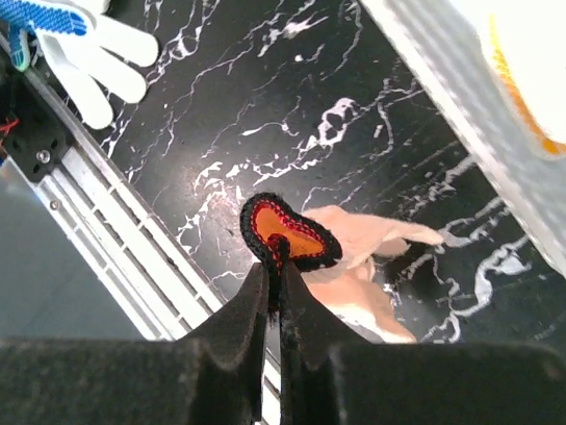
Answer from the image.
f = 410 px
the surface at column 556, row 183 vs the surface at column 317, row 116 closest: the surface at column 556, row 183
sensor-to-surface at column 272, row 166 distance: 35.4 cm
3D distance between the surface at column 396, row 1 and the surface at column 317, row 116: 10.4 cm
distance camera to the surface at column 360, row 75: 32.7 cm
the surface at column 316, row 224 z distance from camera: 14.1 cm
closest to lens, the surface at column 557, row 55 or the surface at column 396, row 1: the surface at column 557, row 55
